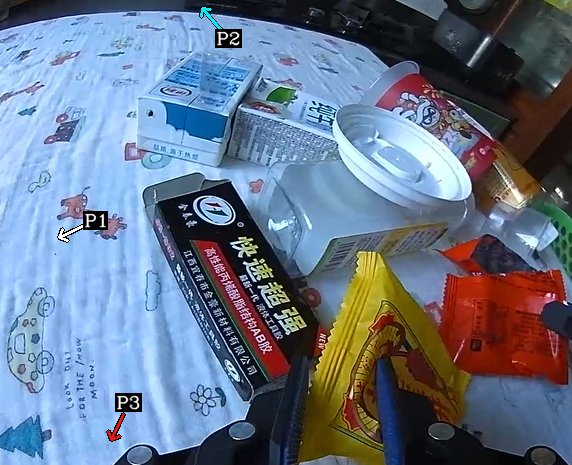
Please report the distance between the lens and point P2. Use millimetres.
591
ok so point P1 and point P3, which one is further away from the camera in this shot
point P1
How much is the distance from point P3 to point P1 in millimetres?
111
